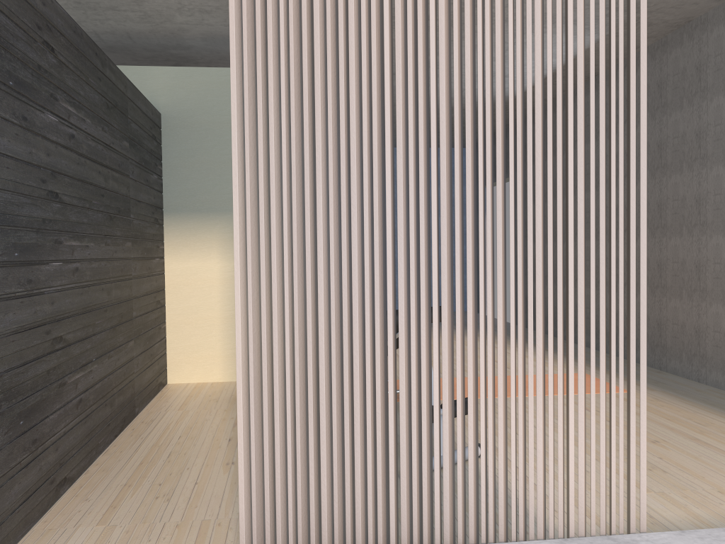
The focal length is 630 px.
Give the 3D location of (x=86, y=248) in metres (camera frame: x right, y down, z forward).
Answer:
(-1.35, -0.11, 3.08)

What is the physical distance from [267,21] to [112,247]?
2.34 meters

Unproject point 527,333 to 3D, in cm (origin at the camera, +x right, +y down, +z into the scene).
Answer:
(202, 76, 770)

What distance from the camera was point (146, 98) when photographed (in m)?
4.46

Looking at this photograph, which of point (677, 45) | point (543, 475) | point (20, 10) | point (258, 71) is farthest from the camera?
point (677, 45)

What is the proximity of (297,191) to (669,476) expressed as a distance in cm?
229

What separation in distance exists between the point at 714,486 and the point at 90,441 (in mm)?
2887

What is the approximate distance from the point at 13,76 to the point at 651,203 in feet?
16.0

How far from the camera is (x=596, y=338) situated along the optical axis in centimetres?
640

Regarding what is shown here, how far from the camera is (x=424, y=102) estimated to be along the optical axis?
5.34 feet

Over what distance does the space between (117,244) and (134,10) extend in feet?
6.19

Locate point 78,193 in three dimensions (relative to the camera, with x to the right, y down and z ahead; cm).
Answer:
(-135, -38, 298)

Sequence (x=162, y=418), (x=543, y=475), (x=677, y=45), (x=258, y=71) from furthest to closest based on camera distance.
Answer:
(x=677, y=45) > (x=162, y=418) > (x=543, y=475) > (x=258, y=71)

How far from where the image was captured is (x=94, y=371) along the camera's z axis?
3.17 meters

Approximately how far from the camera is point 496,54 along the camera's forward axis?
1641mm

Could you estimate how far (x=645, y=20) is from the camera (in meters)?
1.68

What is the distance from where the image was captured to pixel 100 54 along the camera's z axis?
133 inches

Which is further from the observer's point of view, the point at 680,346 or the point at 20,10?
the point at 680,346

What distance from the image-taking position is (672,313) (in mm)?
5116

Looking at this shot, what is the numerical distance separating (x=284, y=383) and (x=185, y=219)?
3653 millimetres

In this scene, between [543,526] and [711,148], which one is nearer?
[543,526]

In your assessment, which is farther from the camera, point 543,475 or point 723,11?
point 723,11

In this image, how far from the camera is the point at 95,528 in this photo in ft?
7.79
